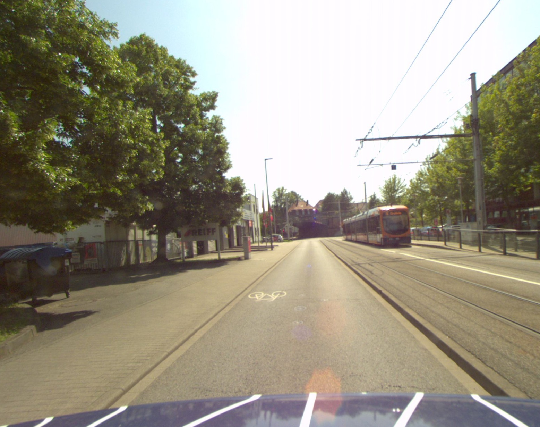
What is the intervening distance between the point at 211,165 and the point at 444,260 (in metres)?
14.3

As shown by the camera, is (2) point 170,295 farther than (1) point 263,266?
No

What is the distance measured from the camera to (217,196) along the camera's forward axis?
18.0 metres

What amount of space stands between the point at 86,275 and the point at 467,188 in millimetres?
25767

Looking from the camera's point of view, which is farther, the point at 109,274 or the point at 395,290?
the point at 109,274

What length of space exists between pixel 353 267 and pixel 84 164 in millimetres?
9957

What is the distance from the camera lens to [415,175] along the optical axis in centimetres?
3657

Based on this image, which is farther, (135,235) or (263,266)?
(135,235)

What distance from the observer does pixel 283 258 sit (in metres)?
20.8

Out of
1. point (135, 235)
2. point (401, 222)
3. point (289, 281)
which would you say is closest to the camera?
point (289, 281)

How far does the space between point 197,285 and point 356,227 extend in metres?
28.4

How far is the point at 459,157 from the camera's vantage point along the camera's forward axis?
22.0m

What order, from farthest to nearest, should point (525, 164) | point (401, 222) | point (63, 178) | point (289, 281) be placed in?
point (401, 222)
point (525, 164)
point (289, 281)
point (63, 178)

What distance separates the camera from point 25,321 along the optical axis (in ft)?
22.1

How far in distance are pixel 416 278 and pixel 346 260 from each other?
7.46 metres

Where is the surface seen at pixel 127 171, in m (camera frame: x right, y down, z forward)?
(-3.29, -0.95, 8.15)

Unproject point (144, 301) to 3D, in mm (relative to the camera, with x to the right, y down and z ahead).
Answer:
(-3165, 2301, 8611)

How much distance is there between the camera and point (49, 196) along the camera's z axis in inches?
224

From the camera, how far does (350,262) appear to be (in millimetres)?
15230

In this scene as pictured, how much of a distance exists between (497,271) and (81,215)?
1155cm

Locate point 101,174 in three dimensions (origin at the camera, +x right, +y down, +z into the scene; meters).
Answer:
(-3.72, -0.86, 7.86)

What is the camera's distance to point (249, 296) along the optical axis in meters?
8.74

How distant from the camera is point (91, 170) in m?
7.84
